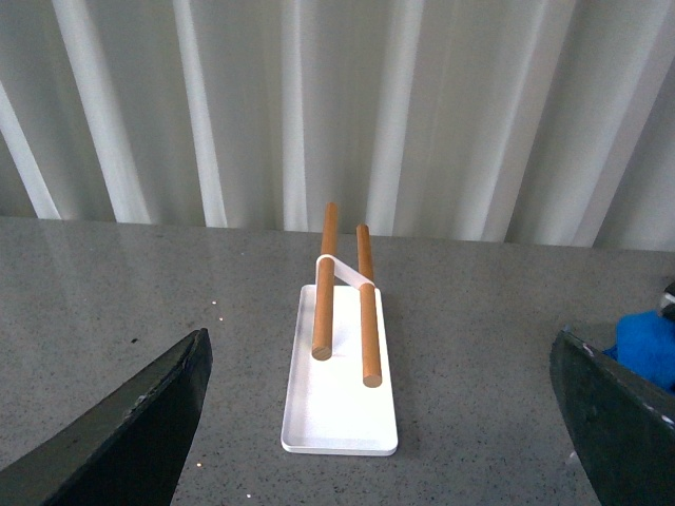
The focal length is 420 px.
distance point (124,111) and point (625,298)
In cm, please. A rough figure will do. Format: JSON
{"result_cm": 79}
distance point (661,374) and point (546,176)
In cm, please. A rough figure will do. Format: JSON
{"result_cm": 42}
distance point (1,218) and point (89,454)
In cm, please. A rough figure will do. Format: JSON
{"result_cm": 89}
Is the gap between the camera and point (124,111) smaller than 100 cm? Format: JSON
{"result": true}
